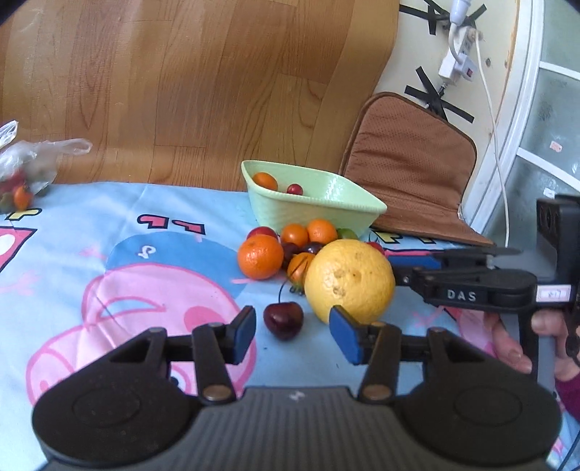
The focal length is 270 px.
Do you know how wide the dark cherry is? Reply in plain English.

Somewhere near 26 millimeters.

